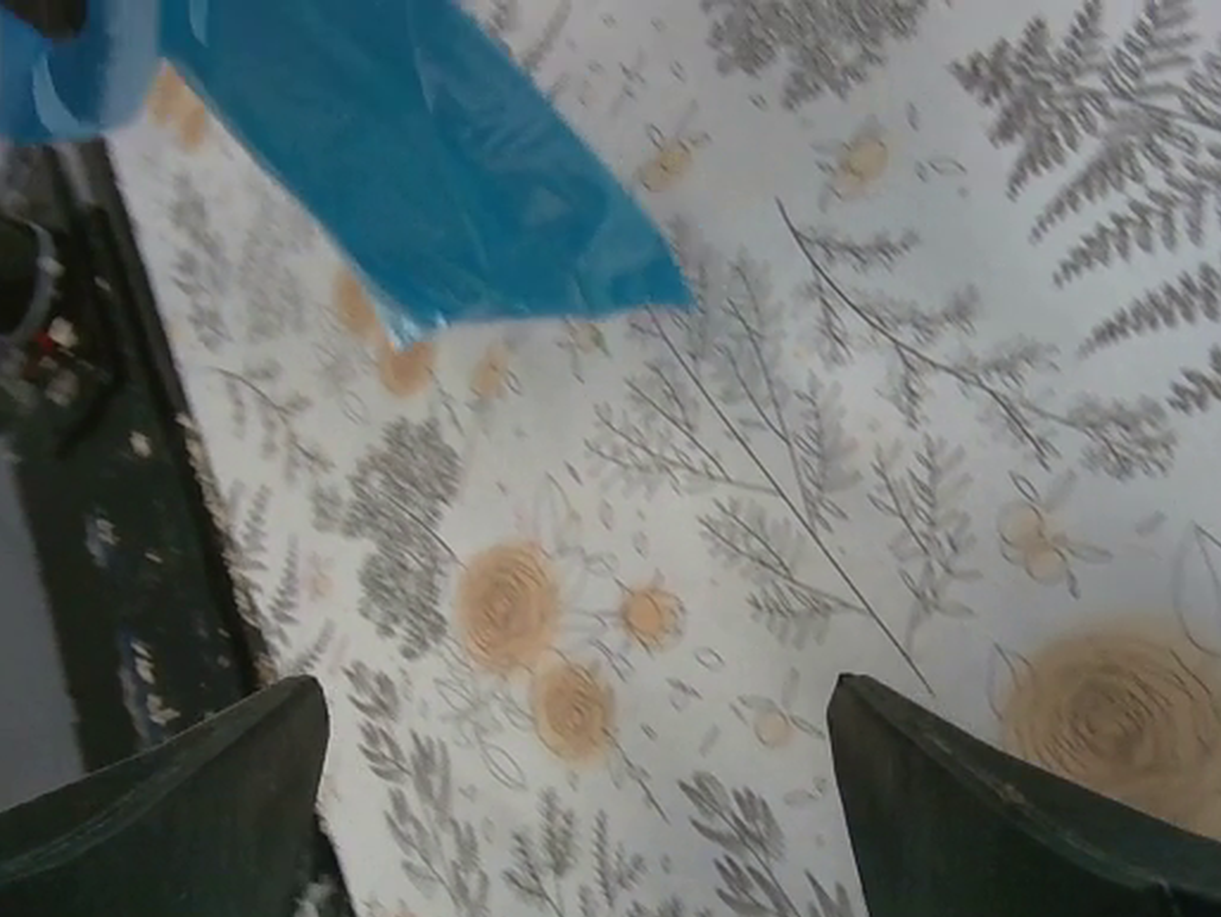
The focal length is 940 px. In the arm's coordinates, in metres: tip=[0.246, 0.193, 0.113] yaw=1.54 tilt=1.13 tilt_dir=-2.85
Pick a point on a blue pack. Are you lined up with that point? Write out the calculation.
Blue pack: pixel (395, 143)
Going straight down, the gripper lands at: (808, 712)
Offset right in the picture ≈ -0.004 m
Offset up in the picture ≈ 0.077 m
Picture right, in the arm's axes = (cos(yaw), sin(yaw)) = (cos(1.54), sin(1.54)) = (0.031, 1.000)
Picture up, in the arm's axes = (-sin(yaw), cos(yaw)) = (-1.000, 0.031)
Move = offset right · picture right + offset up · picture up = -0.004 · (0.031, 1.000) + 0.077 · (-1.000, 0.031) = (-0.077, -0.002) m
Goal = tip + move = (0.246, 0.193) + (-0.077, -0.002) = (0.169, 0.191) m
Distance to move = √((-0.077)² + (-0.002)²) = 0.077 m
Lined up (within 0.02 m)? 0.077 ≥ 0.02, so no
